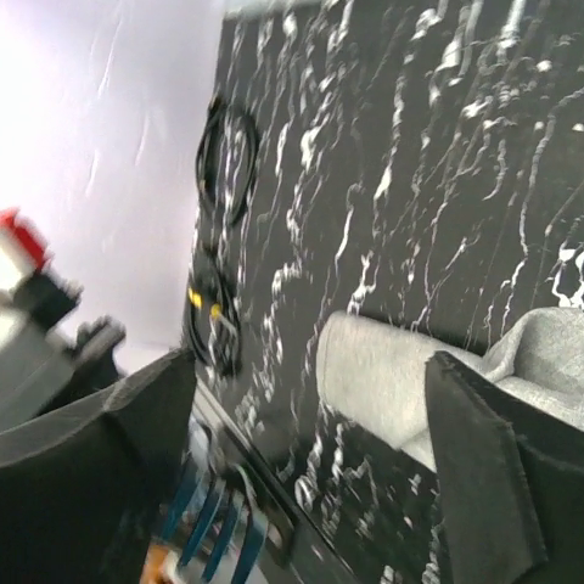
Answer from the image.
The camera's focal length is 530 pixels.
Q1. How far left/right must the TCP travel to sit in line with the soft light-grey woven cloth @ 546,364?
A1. Right 13.9 cm

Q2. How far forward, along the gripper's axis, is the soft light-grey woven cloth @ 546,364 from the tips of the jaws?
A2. Roughly 9.0 cm

